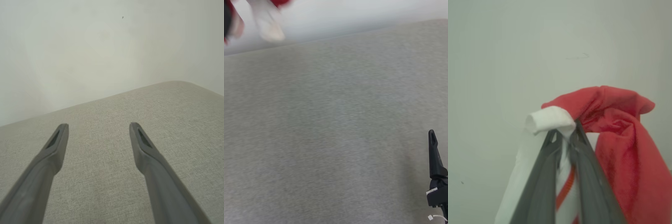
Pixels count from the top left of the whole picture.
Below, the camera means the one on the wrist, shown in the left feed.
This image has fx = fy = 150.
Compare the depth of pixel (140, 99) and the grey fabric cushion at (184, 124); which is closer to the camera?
grey fabric cushion at (184, 124)
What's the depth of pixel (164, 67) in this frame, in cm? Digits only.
64.2
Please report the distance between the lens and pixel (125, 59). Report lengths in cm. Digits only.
60.0
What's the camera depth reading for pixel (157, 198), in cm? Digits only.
6.3
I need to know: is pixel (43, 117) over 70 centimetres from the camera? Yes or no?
No.
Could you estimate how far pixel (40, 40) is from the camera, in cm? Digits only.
52.2
